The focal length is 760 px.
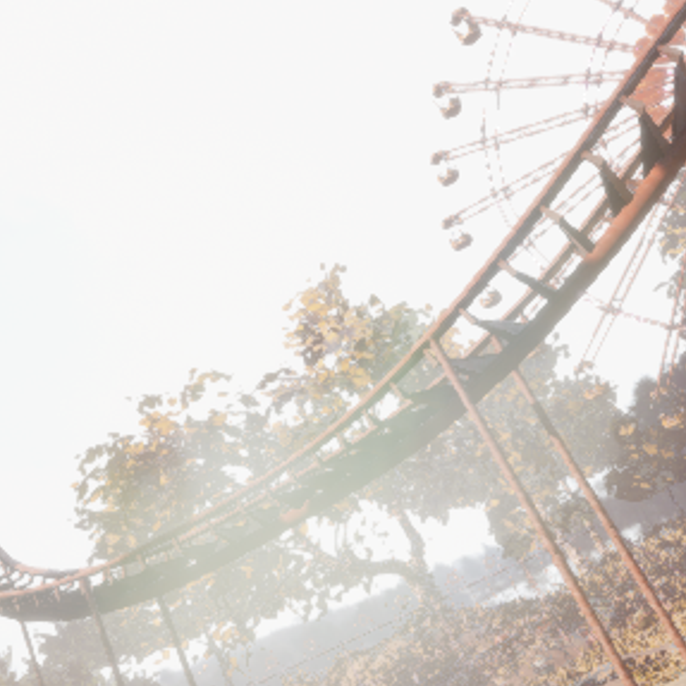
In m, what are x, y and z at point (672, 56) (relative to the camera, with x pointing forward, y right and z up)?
(12.39, 4.69, 4.13)

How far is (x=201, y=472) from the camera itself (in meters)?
53.0

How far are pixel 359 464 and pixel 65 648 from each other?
6657 cm

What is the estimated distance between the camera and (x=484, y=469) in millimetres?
68845

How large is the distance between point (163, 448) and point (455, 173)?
109ft

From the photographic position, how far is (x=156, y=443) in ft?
160

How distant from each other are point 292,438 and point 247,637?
55.1ft

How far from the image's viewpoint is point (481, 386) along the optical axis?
1367 cm

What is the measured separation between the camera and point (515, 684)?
47.8 meters

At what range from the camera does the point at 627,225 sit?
12.6 metres

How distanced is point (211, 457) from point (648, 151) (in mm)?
40606

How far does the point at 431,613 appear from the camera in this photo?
195 feet

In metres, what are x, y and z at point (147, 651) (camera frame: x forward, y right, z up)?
(71.79, -19.72, -30.76)

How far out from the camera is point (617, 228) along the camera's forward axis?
1268 cm

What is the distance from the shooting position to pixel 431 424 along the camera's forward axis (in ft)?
47.2

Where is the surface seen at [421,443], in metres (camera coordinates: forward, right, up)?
(14.68, 1.37, -1.96)
